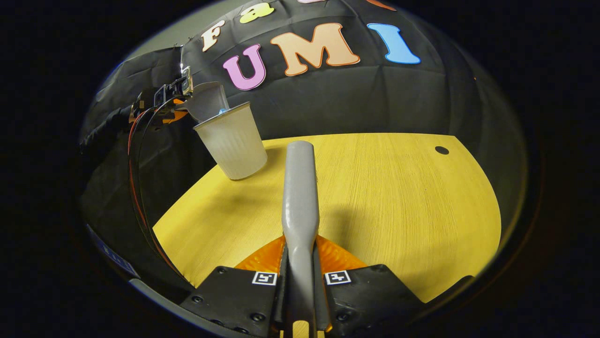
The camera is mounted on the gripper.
(1) The spot at pixel (295, 223) is how far from the camera (inches)? Number only.
Solution: 4.6
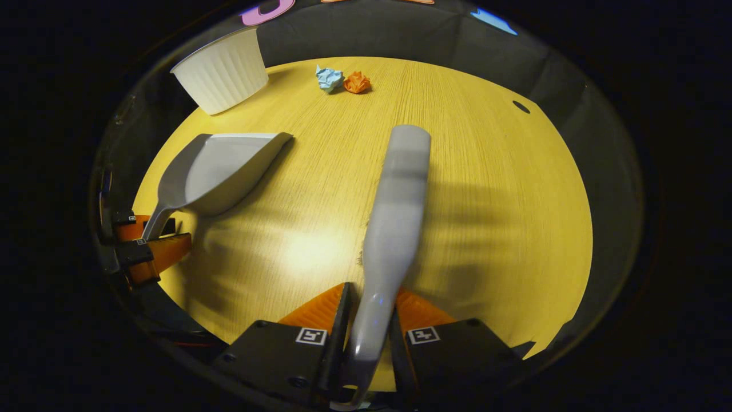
(2) The spot at pixel (338, 328) is how far from the camera (inches)? Number only.
Solution: 3.3
